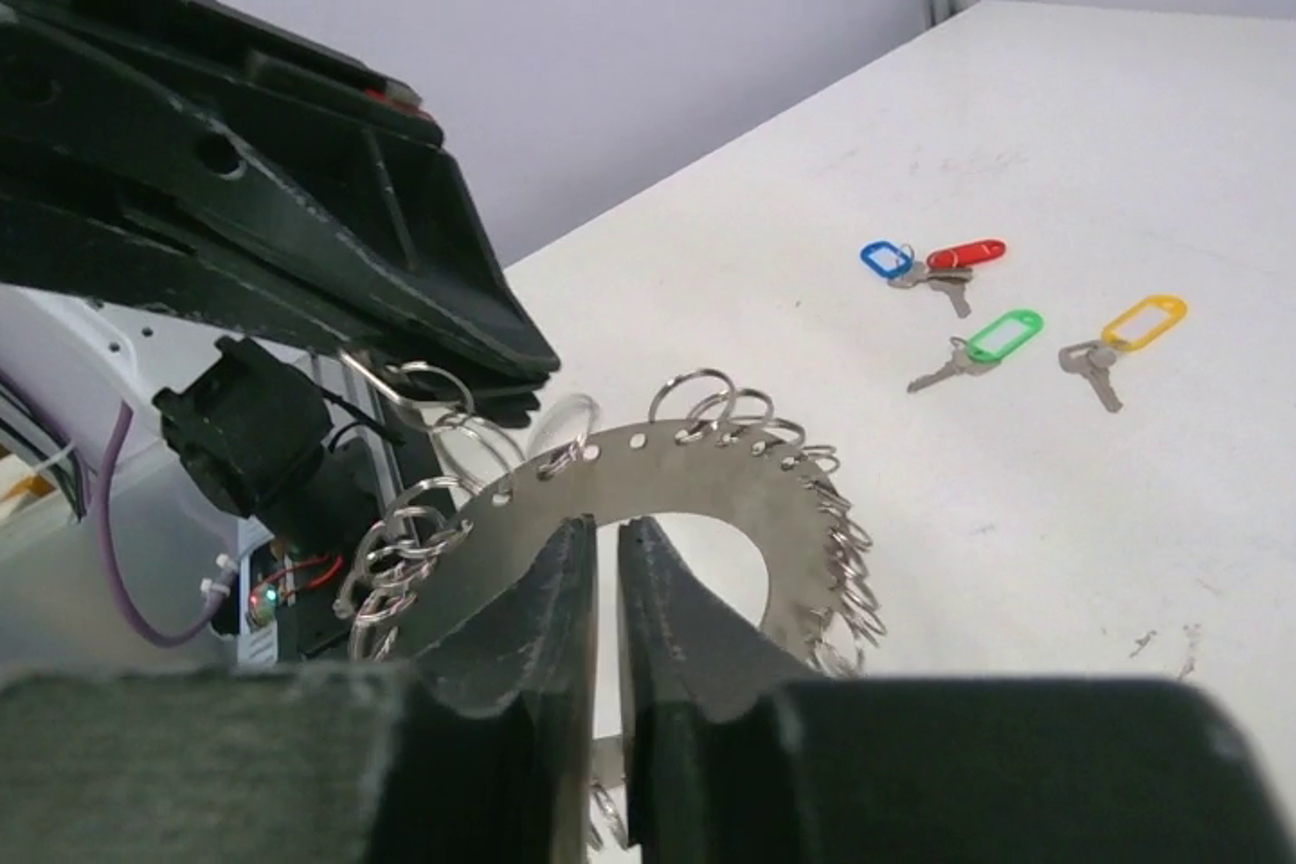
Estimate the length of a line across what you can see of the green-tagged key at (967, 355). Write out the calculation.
Physical size ≈ 8.3 cm
Endpoints: (910, 383), (1041, 320)
Size in the image = √((1041 - 910)² + (383 - 320)²) = 145 px
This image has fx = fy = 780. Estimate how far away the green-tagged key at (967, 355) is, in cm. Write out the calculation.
Distance = focal length × physical size / size in the image = 780 × 8.3 / 145 = 44.6 cm
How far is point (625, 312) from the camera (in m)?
0.624
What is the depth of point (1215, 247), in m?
0.436
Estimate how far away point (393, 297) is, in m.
0.171
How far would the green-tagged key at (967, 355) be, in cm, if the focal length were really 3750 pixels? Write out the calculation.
Distance = focal length × physical size / size in the image = 3750 × 8.3 / 145 = 214.7 cm
